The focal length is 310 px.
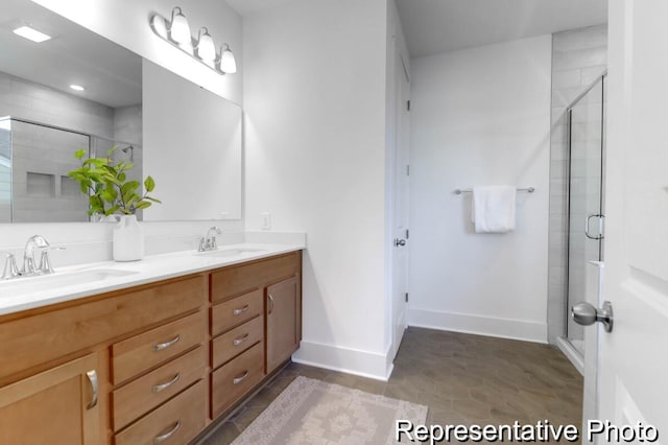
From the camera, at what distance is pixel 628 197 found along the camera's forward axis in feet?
1.61

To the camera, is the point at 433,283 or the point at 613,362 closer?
the point at 613,362

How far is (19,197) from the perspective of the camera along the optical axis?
4.16ft

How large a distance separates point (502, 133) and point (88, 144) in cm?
300

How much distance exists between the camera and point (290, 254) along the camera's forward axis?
2137mm

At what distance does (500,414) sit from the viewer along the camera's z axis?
171cm

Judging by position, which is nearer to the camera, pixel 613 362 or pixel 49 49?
pixel 613 362

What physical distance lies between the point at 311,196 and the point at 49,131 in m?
1.41

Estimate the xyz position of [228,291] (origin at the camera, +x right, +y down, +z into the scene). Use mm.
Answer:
(-527, 345, 1564)

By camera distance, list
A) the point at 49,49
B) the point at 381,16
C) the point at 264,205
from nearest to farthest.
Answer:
the point at 49,49, the point at 381,16, the point at 264,205

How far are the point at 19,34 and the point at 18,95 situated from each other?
25cm

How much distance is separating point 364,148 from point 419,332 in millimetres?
1806

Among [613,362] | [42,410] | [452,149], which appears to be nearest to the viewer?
[613,362]

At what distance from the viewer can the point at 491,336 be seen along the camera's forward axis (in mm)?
2807

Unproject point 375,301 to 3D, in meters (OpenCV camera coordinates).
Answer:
(0.28, 0.53, 2.10)

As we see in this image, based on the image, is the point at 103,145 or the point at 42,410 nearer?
the point at 42,410

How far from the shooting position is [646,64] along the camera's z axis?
1.46 ft

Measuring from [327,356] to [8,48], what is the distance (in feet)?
7.44

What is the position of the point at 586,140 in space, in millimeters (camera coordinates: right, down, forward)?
(1882, -612, 2350)

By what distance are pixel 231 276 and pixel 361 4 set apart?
1.91 metres

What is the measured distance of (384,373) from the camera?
2.05m

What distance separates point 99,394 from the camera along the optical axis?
1005 millimetres

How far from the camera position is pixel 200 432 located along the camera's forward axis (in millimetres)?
1440
